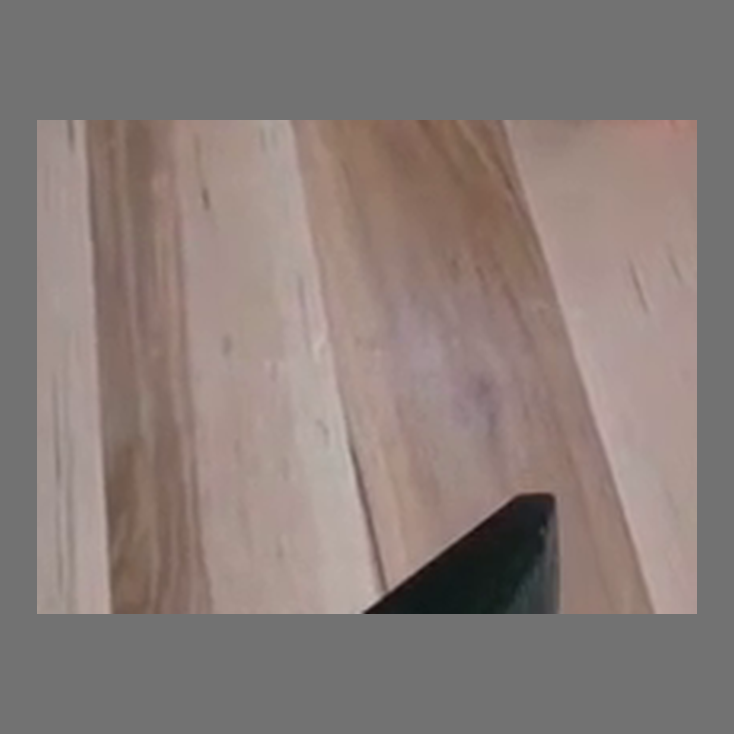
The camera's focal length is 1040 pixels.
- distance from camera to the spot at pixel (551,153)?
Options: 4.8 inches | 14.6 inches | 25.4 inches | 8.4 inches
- 8.4 inches
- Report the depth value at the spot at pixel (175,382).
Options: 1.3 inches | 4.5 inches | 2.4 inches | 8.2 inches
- 8.2 inches
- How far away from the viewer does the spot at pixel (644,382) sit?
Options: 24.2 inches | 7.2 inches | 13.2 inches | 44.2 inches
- 7.2 inches
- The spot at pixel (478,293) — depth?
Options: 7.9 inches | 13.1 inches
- 7.9 inches
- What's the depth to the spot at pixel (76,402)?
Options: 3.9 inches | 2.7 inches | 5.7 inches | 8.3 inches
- 8.3 inches
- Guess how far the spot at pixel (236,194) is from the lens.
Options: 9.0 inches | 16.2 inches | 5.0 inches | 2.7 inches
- 9.0 inches
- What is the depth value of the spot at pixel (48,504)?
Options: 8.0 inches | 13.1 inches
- 8.0 inches
